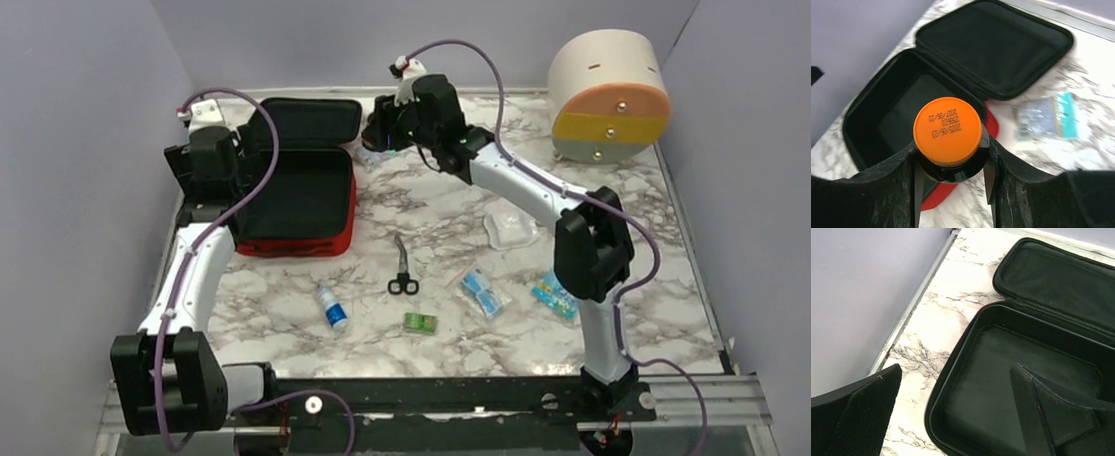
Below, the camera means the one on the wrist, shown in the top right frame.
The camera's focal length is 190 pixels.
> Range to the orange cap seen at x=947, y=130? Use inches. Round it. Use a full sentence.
Measured from the camera, the orange cap seen at x=947, y=130 is 3 inches away.
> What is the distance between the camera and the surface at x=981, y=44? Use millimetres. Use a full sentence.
The surface at x=981, y=44 is at a depth of 334 millimetres.
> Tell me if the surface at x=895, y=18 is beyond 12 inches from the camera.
yes
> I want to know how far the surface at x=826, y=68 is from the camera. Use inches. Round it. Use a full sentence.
The surface at x=826, y=68 has a depth from the camera of 18 inches.
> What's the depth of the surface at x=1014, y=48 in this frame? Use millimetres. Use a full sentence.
The distance from the camera to the surface at x=1014, y=48 is 323 millimetres.
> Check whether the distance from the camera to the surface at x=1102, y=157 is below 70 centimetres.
yes
